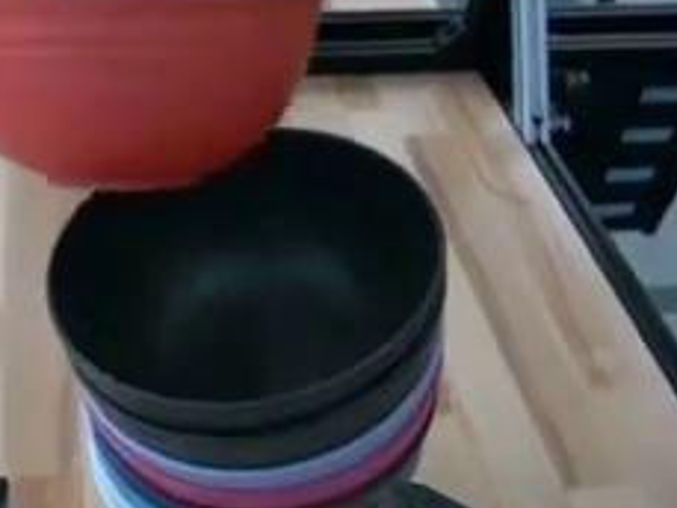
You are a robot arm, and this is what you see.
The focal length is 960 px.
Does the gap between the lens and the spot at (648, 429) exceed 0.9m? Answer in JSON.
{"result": false}
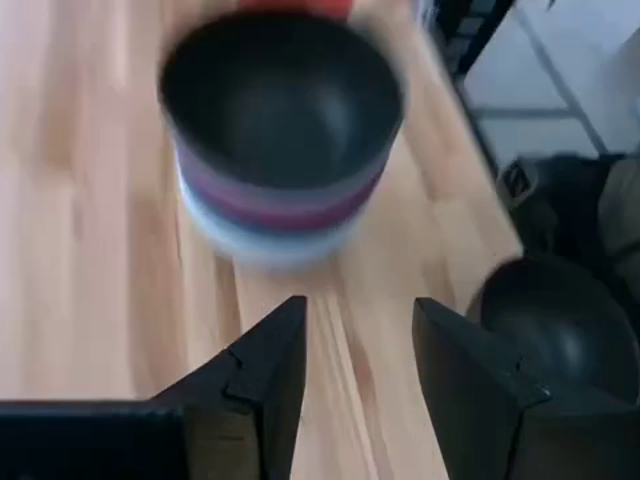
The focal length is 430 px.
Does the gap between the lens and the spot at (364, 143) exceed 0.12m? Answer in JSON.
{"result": true}
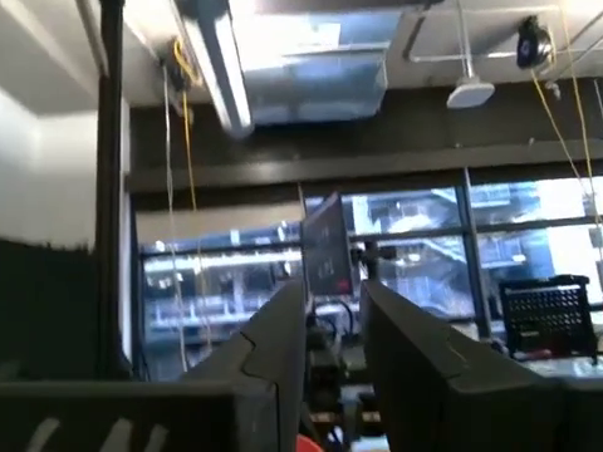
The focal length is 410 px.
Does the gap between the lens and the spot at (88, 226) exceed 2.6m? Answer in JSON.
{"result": true}
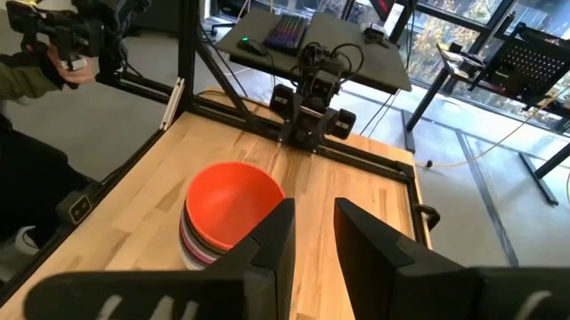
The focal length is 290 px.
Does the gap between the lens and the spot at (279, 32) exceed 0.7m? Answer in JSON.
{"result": true}
